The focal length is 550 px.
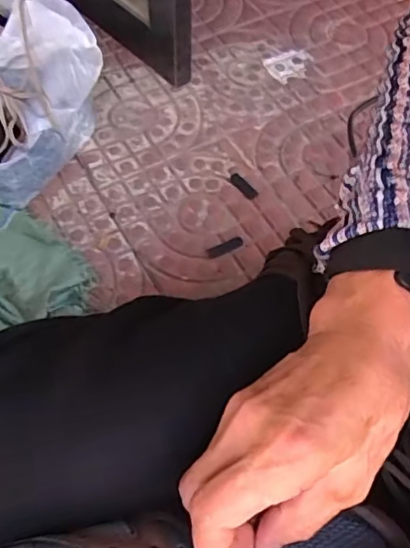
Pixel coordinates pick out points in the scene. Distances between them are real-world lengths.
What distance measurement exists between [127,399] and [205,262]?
584 millimetres

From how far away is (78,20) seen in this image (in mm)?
855

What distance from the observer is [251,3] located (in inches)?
48.24

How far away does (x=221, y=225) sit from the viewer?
89.1 cm

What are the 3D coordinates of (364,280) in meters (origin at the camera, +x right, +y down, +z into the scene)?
(0.077, 0.003, 0.264)

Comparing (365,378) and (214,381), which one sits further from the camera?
(214,381)

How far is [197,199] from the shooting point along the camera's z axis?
36.19 inches

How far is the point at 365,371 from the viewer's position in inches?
9.32

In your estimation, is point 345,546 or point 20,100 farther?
point 20,100

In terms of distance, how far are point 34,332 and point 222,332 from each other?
0.348 ft

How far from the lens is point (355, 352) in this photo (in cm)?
24.4

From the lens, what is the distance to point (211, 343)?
305 millimetres

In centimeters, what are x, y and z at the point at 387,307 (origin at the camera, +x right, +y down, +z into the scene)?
(8.4, 1.5, 25.4)

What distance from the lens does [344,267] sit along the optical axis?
0.938ft

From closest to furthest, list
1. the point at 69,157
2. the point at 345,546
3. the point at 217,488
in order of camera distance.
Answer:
the point at 217,488
the point at 345,546
the point at 69,157

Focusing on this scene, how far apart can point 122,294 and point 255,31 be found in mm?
681

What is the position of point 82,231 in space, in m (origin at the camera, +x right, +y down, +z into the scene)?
(-0.192, -0.068, 0.877)

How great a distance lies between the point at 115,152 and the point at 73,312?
31.5cm

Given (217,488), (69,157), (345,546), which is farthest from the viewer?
(69,157)

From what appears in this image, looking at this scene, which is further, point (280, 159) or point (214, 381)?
point (280, 159)

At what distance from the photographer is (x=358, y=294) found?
264 millimetres

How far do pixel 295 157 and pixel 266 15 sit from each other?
1.401 feet

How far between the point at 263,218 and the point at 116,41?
0.50 meters
